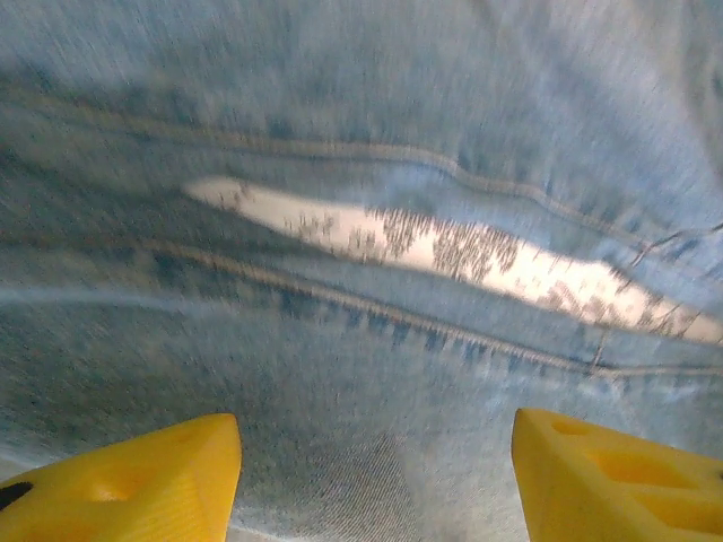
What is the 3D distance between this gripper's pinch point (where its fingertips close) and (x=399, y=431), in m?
0.092

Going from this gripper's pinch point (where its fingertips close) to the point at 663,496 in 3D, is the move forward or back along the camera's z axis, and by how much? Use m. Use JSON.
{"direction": "back", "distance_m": 0.035}

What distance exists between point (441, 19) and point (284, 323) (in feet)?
0.431

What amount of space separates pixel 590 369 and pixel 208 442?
21.3 centimetres

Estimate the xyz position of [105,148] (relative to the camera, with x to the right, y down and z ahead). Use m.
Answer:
(-0.074, -0.035, 0.124)

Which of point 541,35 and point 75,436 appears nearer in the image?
point 75,436

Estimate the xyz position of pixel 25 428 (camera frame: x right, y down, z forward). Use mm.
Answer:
(-94, 43, 120)

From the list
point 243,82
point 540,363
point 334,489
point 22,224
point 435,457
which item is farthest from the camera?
point 540,363

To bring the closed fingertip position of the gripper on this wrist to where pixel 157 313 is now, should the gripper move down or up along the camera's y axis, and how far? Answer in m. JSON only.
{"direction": "up", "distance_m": 0.022}

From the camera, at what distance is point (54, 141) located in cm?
11.9

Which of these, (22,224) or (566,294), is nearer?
(22,224)

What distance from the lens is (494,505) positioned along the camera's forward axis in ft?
0.682

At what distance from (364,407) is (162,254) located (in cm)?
9.2

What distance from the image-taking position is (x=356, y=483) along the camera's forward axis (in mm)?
172

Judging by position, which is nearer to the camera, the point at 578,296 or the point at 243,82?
the point at 243,82

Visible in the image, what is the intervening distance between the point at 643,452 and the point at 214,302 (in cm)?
11.9

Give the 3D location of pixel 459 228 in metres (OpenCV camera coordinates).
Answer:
(0.039, -0.018, 0.183)

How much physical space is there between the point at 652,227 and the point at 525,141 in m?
0.108

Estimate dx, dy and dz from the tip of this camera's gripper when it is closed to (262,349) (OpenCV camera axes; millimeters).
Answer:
(-37, -8, 56)

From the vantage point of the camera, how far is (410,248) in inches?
6.79

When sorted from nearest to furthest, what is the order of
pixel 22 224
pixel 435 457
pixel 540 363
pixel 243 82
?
1. pixel 22 224
2. pixel 243 82
3. pixel 435 457
4. pixel 540 363

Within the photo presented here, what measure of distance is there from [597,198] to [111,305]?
21.9cm

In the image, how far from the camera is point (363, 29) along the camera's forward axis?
156mm

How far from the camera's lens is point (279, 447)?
6.15 inches

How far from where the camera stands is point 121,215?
128 millimetres

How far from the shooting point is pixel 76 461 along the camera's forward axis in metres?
0.072

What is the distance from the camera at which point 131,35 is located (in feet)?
0.409
